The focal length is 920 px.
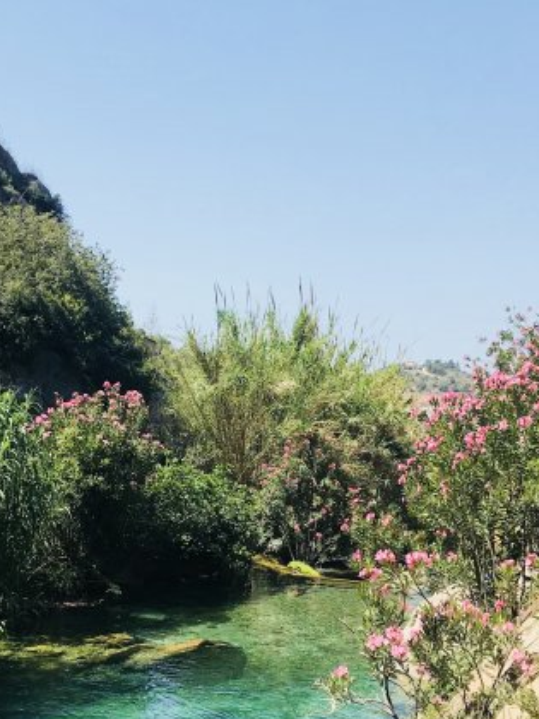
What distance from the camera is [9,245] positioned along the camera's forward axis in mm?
30197

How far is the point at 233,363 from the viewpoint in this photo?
27136 millimetres

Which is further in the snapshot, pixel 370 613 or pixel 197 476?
pixel 197 476

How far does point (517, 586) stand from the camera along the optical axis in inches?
290

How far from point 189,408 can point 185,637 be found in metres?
12.6

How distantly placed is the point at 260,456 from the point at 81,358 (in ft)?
23.3

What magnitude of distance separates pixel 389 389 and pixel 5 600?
15651 mm

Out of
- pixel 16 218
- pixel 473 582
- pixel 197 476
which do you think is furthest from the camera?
pixel 16 218

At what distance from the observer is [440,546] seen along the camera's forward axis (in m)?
8.71

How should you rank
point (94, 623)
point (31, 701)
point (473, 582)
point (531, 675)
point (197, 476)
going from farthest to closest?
point (197, 476) > point (94, 623) > point (31, 701) > point (473, 582) > point (531, 675)

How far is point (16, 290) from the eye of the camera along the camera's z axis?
28063 millimetres

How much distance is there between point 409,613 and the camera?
21.3 ft

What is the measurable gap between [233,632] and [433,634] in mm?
9281

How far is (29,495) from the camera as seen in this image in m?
13.2

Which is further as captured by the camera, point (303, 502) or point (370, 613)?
point (303, 502)

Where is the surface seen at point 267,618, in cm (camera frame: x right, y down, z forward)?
(-3, 455, 1579)

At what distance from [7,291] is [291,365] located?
8828 mm

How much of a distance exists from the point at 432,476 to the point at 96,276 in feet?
77.4

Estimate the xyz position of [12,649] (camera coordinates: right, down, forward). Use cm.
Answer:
(-352, 396, 1212)

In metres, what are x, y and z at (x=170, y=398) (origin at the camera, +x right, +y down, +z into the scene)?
(-2.95, 1.17, 27.41)

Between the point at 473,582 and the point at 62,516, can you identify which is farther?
the point at 62,516

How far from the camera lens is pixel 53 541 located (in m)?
15.6

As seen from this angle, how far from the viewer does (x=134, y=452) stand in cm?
1704
